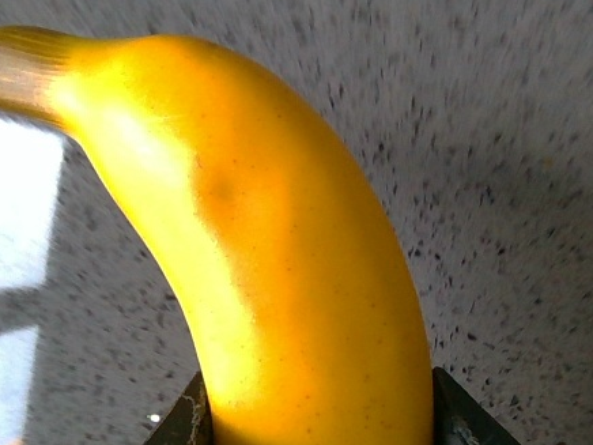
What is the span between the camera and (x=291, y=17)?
7.75 inches

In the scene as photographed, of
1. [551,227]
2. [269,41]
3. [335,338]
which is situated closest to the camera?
[335,338]

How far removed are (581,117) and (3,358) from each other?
225 millimetres

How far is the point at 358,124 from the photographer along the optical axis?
18.9cm

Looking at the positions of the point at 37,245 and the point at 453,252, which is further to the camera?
the point at 37,245

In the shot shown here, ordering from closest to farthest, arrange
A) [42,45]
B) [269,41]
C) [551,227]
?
1. [42,45]
2. [551,227]
3. [269,41]

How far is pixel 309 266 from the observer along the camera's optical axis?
77 millimetres

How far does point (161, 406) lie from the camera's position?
0.192m

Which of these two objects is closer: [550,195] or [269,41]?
[550,195]

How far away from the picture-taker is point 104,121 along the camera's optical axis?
87 mm

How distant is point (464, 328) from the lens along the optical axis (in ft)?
0.574

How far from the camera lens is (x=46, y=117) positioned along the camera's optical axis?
0.321ft

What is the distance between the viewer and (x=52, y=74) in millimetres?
95

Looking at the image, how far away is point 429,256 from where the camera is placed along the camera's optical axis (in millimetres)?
180

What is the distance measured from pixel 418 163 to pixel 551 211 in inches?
1.74

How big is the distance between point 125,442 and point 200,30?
155 millimetres

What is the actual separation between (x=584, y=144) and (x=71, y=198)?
18.1cm

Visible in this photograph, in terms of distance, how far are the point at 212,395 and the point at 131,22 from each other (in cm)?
17.0

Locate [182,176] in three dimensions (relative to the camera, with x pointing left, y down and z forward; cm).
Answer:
(1.7, -0.7, 7.9)

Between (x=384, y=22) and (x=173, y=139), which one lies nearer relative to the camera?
(x=173, y=139)

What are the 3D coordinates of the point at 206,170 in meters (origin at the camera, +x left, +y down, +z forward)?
(0.013, -0.007, 0.078)

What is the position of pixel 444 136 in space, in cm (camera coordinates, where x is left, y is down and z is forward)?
(-4.8, -2.8, 18.2)

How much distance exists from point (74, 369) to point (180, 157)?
15.4cm
